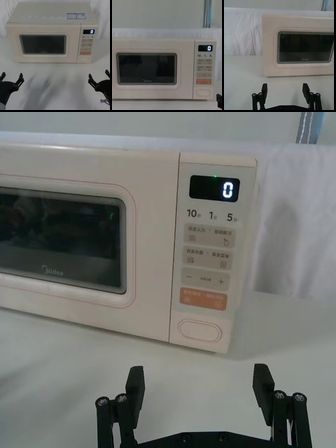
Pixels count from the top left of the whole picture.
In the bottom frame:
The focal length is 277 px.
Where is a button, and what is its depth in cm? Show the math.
Pixel: (199, 330)
Opposite edges: (179, 327), (221, 335)
Size in the image = √((221 − 179)² + (335 − 327)²) = 43 px
True size ≈ 5.7 cm
Depth = focal length × true size / size in the image = 277 × 5.7 / 43 = 36.7 cm
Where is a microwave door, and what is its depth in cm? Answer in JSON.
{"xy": [66, 168], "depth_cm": 32.4}
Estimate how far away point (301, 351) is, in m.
0.407
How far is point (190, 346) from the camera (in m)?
0.376
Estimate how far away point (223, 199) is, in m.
0.296
